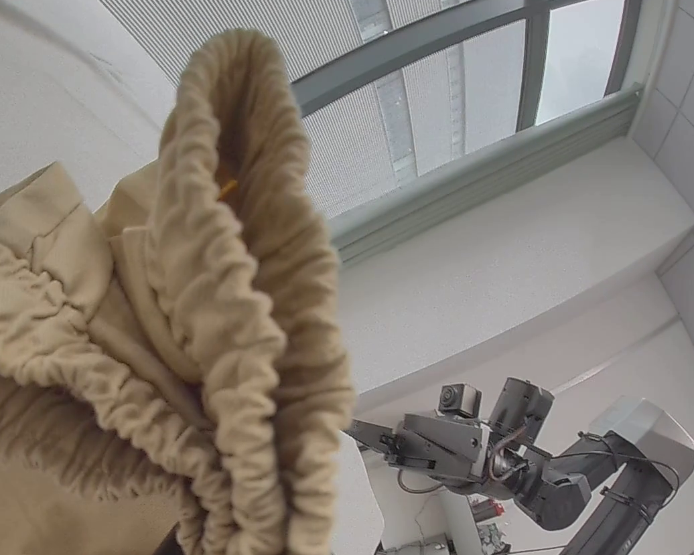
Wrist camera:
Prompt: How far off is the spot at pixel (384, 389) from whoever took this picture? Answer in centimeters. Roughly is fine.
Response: 205

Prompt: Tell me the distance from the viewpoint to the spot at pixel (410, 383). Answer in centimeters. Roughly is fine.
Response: 216

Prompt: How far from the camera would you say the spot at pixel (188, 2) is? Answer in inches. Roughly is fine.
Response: 35

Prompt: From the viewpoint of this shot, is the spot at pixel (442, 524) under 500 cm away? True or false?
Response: True

